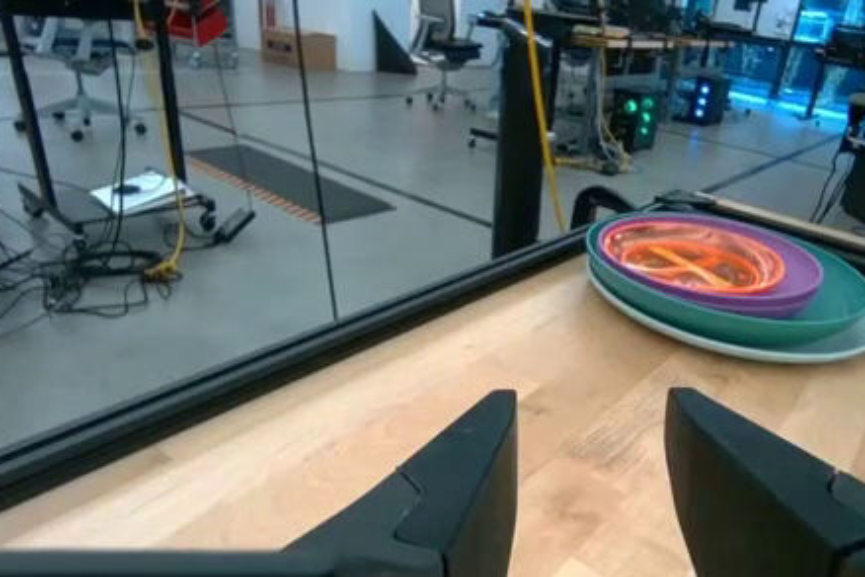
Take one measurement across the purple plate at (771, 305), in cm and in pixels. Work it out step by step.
Physical size ≈ 19.2 cm
Edge pixels: (598, 233), (818, 288)
Size in pixels = √((818 - 598)² + (288 - 233)²) = 227 px
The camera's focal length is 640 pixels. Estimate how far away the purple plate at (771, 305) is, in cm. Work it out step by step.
Depth = focal length × physical size / size in pixels = 640 × 19.2 / 227 = 54.1 cm
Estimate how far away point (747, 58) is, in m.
5.208
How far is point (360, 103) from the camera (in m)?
5.672
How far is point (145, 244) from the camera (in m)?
2.727
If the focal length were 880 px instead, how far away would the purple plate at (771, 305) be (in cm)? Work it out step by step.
Depth = focal length × physical size / size in pixels = 880 × 19.2 / 227 = 74.4 cm
